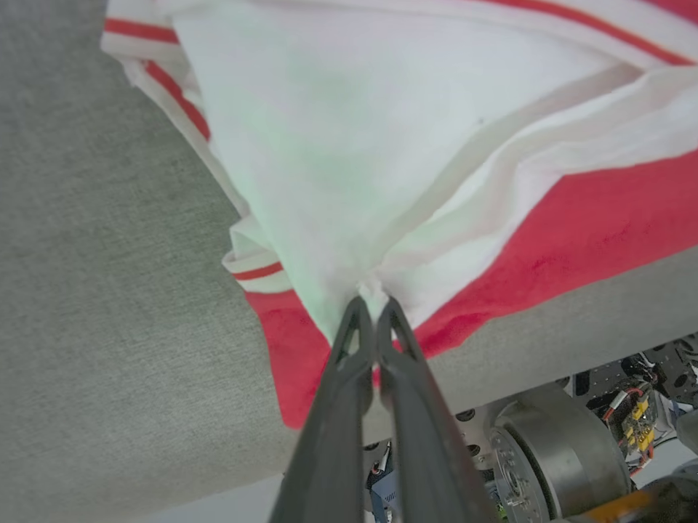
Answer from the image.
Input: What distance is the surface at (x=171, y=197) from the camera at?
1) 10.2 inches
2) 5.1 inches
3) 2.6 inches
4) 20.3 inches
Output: 2
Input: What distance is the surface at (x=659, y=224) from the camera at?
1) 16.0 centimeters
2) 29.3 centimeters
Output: 1
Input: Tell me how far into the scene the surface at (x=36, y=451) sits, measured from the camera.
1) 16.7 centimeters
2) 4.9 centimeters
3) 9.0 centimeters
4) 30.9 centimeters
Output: 1
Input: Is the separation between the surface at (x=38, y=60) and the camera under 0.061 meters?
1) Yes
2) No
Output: 2
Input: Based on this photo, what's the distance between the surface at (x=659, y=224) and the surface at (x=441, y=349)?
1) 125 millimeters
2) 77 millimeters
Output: 1
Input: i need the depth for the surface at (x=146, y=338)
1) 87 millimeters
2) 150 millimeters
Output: 2
